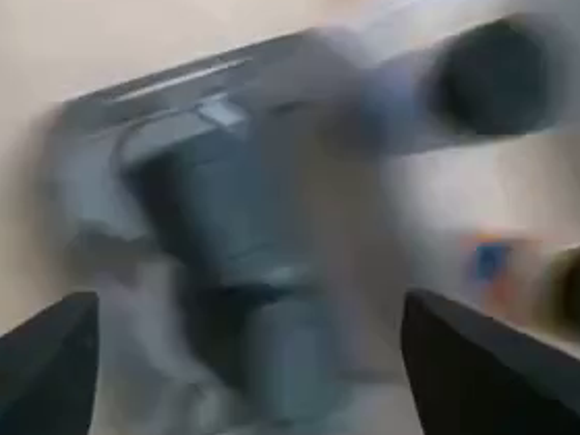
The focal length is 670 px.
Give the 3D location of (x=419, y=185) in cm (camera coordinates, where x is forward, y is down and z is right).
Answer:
(37.6, -1.7, 6.8)

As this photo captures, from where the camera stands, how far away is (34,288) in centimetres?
30.1

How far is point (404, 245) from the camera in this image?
0.372 metres

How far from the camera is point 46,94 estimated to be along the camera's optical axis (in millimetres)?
301

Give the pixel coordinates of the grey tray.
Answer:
(152, 148)

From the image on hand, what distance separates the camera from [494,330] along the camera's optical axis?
0.096 metres

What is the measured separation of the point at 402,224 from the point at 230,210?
14.9 cm

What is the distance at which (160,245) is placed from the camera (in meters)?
0.321

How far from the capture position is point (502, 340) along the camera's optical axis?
9.3cm

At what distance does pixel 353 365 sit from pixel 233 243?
0.143 metres

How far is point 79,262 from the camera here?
30.8cm

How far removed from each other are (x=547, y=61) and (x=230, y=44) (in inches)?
5.77

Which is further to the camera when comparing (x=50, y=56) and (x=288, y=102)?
(x=288, y=102)

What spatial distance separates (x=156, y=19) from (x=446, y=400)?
266 millimetres

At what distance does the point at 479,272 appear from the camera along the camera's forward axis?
330 mm

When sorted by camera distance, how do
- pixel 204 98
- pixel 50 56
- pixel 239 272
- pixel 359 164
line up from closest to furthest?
pixel 239 272 → pixel 50 56 → pixel 204 98 → pixel 359 164

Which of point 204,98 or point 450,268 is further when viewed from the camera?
point 450,268

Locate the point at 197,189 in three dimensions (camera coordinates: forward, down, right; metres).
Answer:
(0.242, -0.010, -0.034)
